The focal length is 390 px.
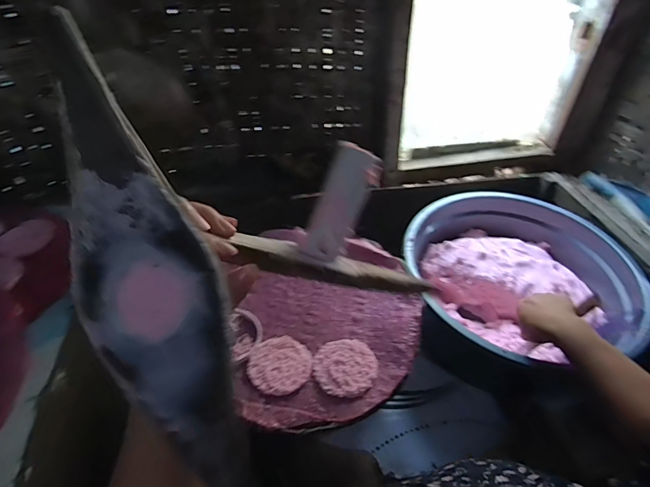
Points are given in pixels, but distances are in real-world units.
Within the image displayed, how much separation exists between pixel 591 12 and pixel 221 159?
87.3cm

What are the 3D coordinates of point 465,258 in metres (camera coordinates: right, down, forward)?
(0.289, 0.032, 0.791)

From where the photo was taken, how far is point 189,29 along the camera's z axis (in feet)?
2.463

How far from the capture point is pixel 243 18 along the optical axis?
0.754 meters

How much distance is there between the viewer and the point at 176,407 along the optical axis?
0.188 metres

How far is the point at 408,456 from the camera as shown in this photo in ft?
2.018

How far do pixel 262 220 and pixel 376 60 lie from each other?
458mm

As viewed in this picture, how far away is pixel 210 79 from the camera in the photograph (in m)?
0.819

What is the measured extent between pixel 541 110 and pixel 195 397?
1280mm

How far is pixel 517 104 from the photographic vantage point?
3.943 feet

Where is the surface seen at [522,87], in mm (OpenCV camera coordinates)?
(596, -471, 1156)

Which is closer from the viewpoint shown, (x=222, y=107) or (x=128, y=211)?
(x=128, y=211)

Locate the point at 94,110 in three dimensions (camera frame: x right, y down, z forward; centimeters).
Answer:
(-10.5, -6.1, 18.1)

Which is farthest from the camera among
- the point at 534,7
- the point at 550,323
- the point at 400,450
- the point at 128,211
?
the point at 534,7

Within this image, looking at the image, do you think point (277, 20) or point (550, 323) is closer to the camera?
point (550, 323)

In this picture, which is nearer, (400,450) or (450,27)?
(400,450)

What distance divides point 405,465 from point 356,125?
2.356 ft

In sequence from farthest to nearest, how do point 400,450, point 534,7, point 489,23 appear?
point 489,23, point 534,7, point 400,450

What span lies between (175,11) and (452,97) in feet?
3.151

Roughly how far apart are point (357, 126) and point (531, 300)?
57.0 cm

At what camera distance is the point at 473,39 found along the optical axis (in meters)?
1.183

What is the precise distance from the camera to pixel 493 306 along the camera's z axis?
78.7 cm

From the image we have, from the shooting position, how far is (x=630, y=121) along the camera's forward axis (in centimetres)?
86.6
